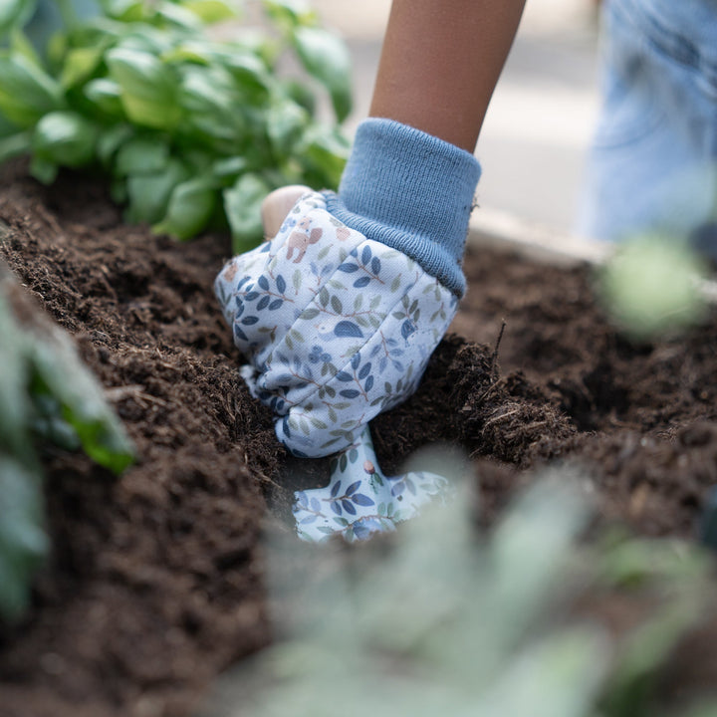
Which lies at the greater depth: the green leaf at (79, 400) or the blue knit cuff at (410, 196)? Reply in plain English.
Depth comparison of the green leaf at (79, 400) and the blue knit cuff at (410, 196): the farther is the blue knit cuff.
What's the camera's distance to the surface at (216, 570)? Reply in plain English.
From the lens, the surface at (216, 570) is about 0.300 m away.
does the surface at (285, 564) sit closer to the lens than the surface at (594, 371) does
yes
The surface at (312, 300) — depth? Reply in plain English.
The surface at (312, 300) is at a depth of 0.364 m.
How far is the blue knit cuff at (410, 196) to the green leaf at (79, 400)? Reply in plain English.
Straight-line distance, the blue knit cuff at (410, 196) to the green leaf at (79, 400): 0.147 m.
